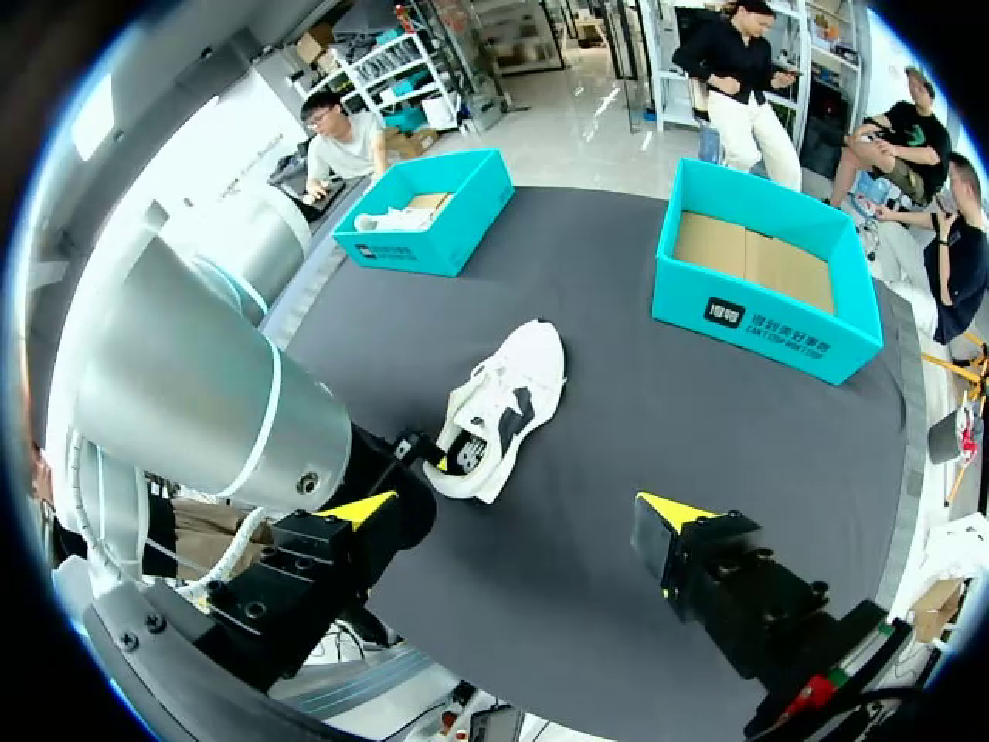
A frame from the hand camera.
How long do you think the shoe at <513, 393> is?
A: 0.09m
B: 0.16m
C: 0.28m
C
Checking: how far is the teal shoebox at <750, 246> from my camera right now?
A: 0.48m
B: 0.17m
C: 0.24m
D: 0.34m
A
